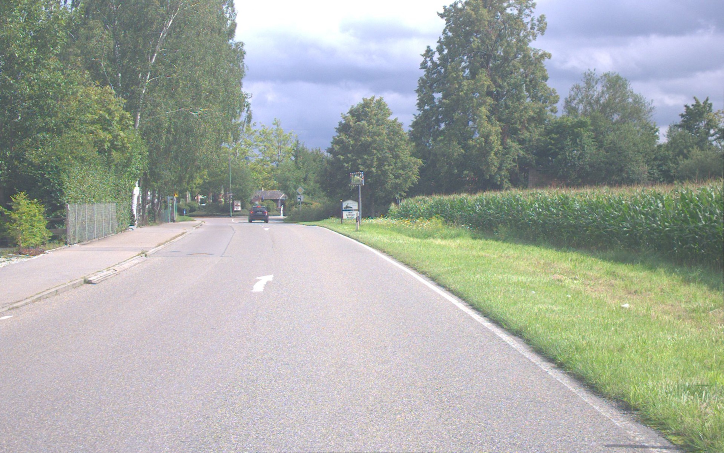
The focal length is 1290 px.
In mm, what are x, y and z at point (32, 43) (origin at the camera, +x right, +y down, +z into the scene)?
(-10102, -5484, 39960)

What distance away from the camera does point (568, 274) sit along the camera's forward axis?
1062 inches

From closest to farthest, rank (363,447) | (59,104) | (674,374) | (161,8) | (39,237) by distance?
(363,447), (674,374), (39,237), (59,104), (161,8)

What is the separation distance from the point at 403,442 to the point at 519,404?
1.86m

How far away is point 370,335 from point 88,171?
2696 centimetres

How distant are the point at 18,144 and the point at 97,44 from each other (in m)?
23.8

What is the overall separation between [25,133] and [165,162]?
1074 inches

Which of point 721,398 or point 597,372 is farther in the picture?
point 597,372

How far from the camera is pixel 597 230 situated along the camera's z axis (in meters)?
40.8

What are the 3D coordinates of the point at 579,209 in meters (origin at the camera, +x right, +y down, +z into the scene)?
(7.42, -0.42, 43.64)

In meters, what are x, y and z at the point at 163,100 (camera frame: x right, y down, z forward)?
(-9.93, -6.12, 65.46)

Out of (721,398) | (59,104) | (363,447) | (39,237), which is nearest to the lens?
(363,447)

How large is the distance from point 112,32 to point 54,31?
72.9 ft

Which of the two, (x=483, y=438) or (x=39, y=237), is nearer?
(x=483, y=438)

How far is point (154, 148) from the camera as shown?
184ft

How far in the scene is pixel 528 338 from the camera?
14.9 m

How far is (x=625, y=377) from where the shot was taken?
10501 mm

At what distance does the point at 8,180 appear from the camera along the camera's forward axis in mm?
43300

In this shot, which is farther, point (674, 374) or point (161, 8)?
point (161, 8)

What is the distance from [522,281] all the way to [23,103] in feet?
73.6

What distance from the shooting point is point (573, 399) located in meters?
10.2

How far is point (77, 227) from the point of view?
39098mm

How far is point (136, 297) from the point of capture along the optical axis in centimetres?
2115
